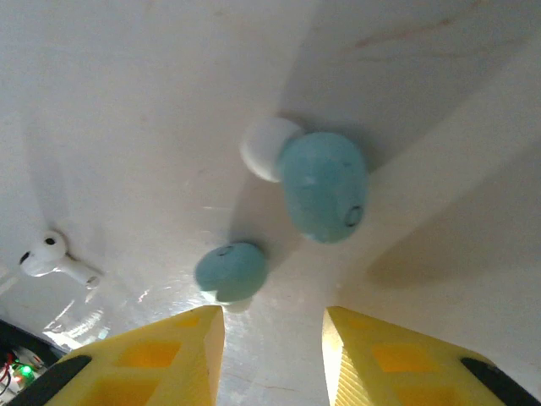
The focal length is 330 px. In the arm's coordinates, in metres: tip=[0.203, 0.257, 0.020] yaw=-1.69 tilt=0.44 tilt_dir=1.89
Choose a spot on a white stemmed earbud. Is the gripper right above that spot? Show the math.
White stemmed earbud: at (54, 259)
Going straight down, the gripper lands at: (285, 298)
Error right in the picture: about -0.100 m
Error up in the picture: about -0.019 m (as if seen from straight overhead; perspective puts the point's pixel above the landing spot)
Picture right, in the arm's axes = (cos(yaw), sin(yaw)) = (cos(-1.69), sin(-1.69)) = (-0.119, -0.993)
Picture up, in the arm's axes = (-sin(yaw), cos(yaw)) = (0.993, -0.119)
Move = error right * picture right + error up * picture up = -0.100 * (-0.119, -0.993) + (-0.019) * (0.993, -0.119) = (-0.007, 0.102) m
Target = tip + move = (0.203, 0.257) + (-0.007, 0.102) = (0.196, 0.359) m
Distance to move = sqrt((-0.007)^2 + 0.102^2) = 0.102 m
Lined up (within 0.02 m)? 0.102 >= 0.02, so no
